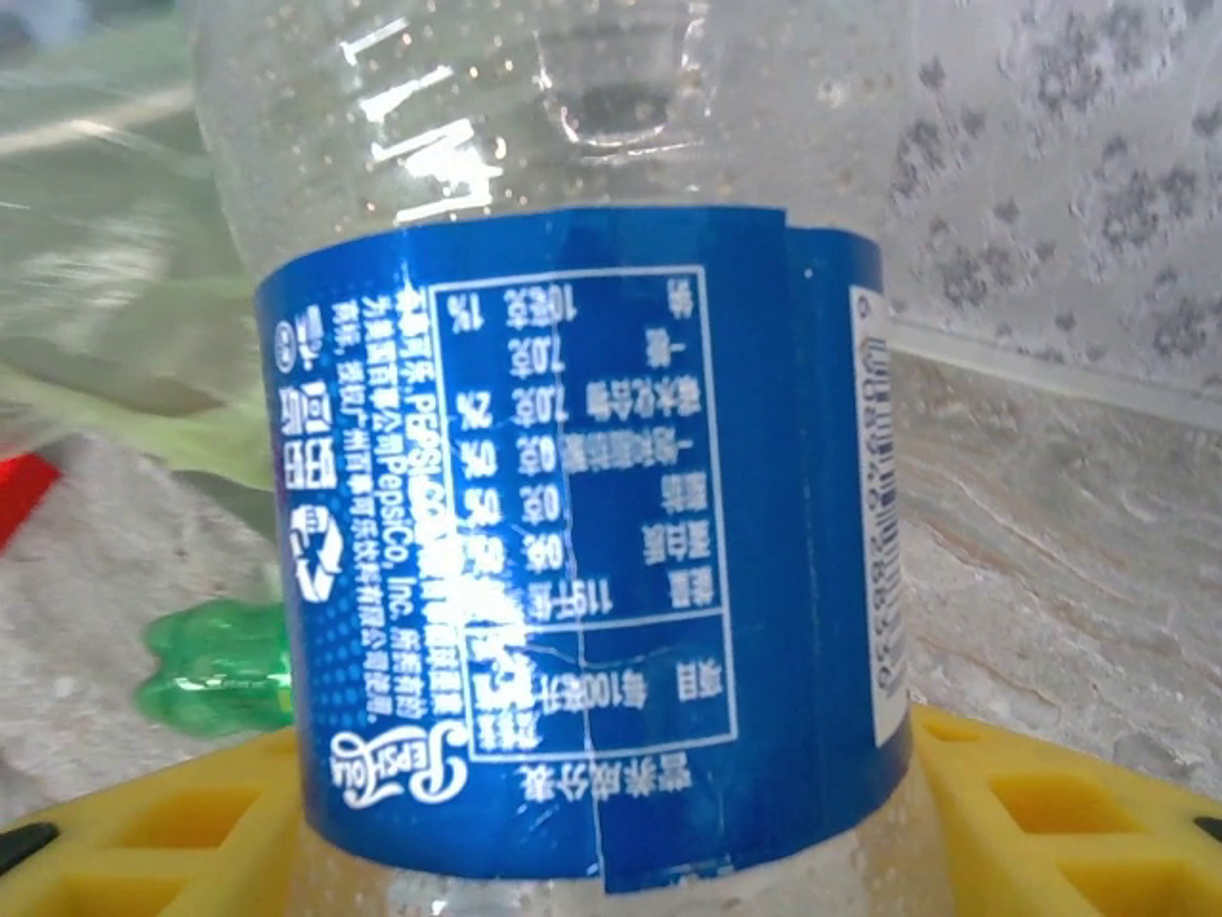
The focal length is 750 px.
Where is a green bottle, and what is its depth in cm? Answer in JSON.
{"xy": [218, 682], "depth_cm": 31.3}
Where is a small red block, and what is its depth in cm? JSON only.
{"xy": [27, 476], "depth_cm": 41.5}
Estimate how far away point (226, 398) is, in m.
0.195
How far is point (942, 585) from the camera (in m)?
0.373
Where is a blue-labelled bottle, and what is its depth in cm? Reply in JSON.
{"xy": [554, 237], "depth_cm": 5.1}
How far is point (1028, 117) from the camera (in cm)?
34.4
